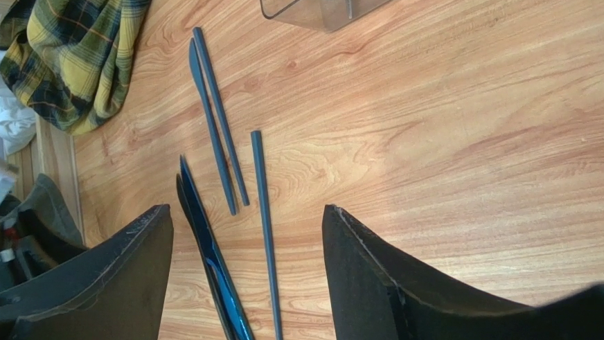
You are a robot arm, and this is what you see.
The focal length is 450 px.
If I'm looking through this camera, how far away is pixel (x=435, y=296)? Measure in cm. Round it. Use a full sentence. The camera is separated from pixel (x=435, y=296) by 7 centimeters.
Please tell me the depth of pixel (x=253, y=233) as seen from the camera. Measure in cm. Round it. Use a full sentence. Along the camera's viewing axis, pixel (x=253, y=233) is 39 centimeters out.
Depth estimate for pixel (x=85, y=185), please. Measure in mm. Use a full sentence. Pixel (x=85, y=185) has a depth from the camera of 652 millimeters.
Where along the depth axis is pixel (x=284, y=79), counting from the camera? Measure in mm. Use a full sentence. Looking through the camera, pixel (x=284, y=79) is about 360 millimeters away.
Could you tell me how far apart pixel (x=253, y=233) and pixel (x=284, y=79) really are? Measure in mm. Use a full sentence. A straight line from pixel (x=253, y=233) to pixel (x=284, y=79) would be 136 millimeters long.
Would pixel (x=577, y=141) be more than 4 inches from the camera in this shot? Yes
